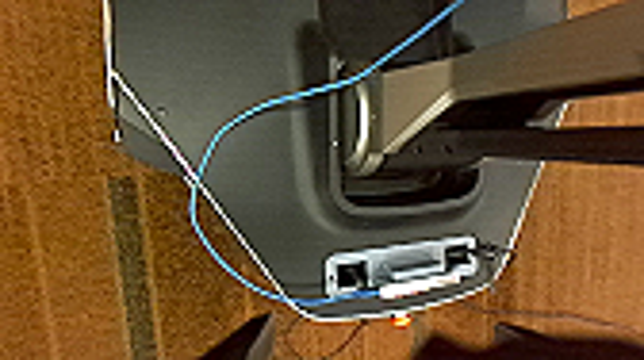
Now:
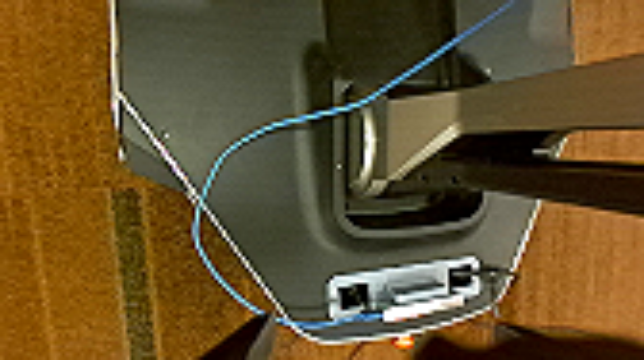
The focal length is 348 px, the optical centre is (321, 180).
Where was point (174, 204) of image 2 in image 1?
[171, 193]
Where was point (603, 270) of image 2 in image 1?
[600, 254]
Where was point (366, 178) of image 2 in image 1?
[362, 151]
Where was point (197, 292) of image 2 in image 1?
[196, 281]
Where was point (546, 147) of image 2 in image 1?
[540, 117]
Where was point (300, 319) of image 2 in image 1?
[297, 296]
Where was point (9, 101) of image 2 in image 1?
[2, 89]
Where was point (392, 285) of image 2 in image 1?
[389, 263]
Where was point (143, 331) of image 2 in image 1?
[143, 319]
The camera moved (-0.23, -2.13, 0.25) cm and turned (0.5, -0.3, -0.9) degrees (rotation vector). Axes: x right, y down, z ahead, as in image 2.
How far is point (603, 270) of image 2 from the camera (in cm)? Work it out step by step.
In image 1: (600, 254)
Lens distortion: small
Without the rotation = (600, 254) rotated by (-0.5, 0.3, 0.9) degrees = (602, 262)
Parallax in y = 262 - 270 = -8 px, too small to triangulate
Estimated depth: about 102.0 cm
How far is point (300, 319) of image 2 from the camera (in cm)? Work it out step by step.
In image 1: (297, 296)
Lens distortion: small
Without the rotation = (297, 296) rotated by (-0.5, 0.3, 0.9) degrees = (297, 299)
Parallax in y = 299 - 319 = -20 px
Pixels from centre = 299 - 180 = 119 px
Depth = (focal length * move down - pixels from centre * move ahead) / parallax = (348 * (-2.13) - 119 * 0.25) / (-20) = (-741.24 - 29.75) / (-20) = -770.99 / (-20) = 38.5 cm
